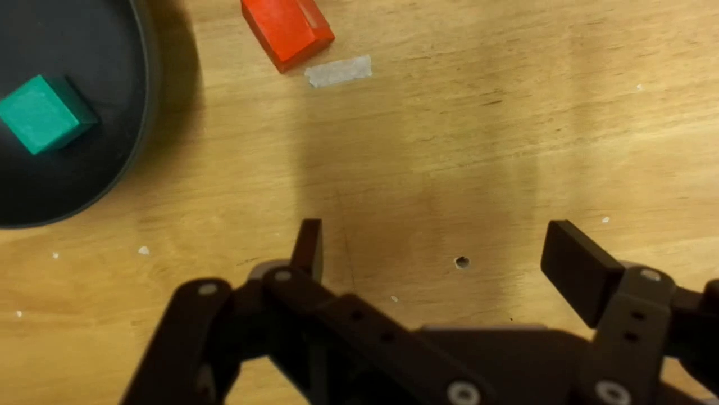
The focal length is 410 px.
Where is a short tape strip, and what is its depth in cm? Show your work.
Position in the image: (339, 71)
Opposite edges: (307, 78), (371, 64)
Apparent size = sqrt((371 - 307)**2 + (78 - 64)**2) = 66 px
Real size ~ 4.3 cm
Distance from the camera = focal length * real size / apparent size = 410 * 4.3 / 66 = 26.7 cm
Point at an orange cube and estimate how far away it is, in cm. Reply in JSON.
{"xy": [289, 28], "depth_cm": 23.5}
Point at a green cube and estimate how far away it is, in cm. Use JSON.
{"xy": [42, 115], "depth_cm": 24.7}
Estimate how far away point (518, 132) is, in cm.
27.8
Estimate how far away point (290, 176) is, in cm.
28.7
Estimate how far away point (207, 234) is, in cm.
29.7
